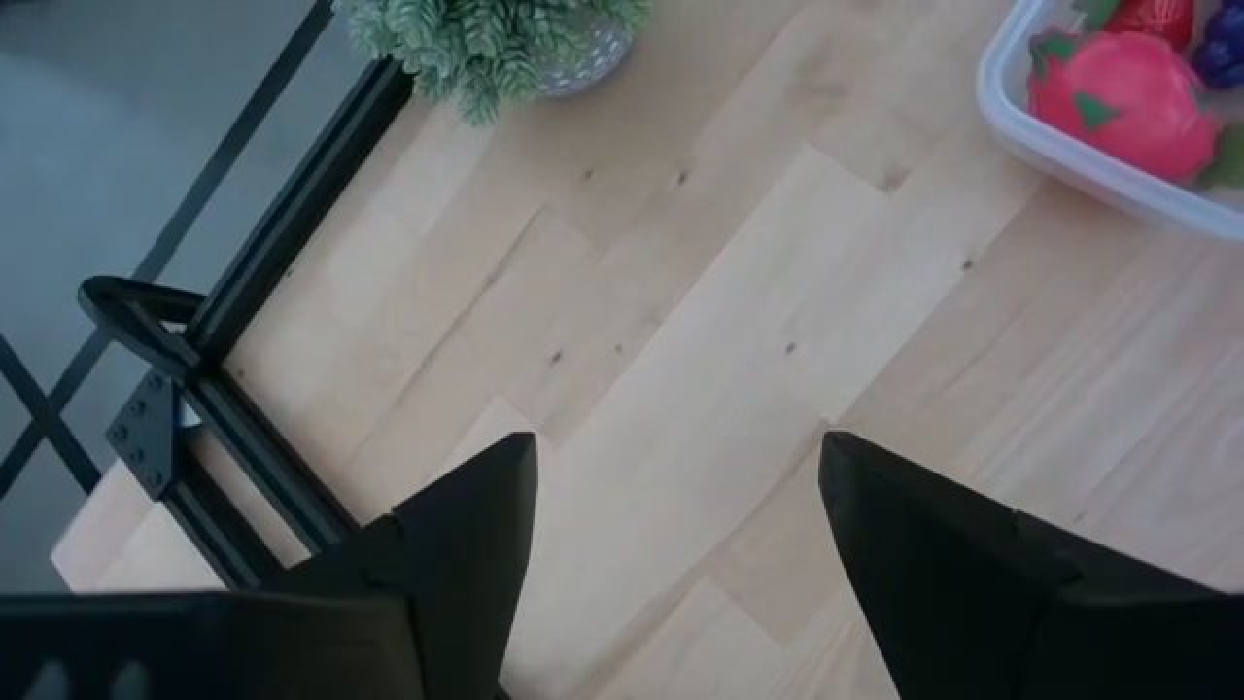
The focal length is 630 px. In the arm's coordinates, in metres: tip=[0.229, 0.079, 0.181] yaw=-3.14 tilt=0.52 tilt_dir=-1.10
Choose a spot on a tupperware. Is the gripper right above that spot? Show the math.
Tupperware: at (1089, 115)
Going straight down, the gripper lands at: (754, 441)
Error right in the image ≈ 0.128 m
Error up in the image ≈ 0.120 m
Image right, in the arm's axes = (cos(yaw), sin(yaw)) = (cos(-3.14), sin(-3.14)) = (-1.000, -0.002)
Image up, in the arm's axes = (-sin(yaw), cos(yaw)) = (0.002, -1.000)
Move = error right × image right + error up × image up = 0.128 × (-1.000, -0.002) + 0.120 × (0.002, -1.000) = (-0.128, -0.120) m
New position = tip + move = (0.229, 0.079) + (-0.128, -0.120) = (0.101, -0.041) m
Length of the move = √((-0.128)² + (-0.120)²) = 0.175 m
Lined up (within 0.02 m)? 0.175 ≥ 0.02, so no
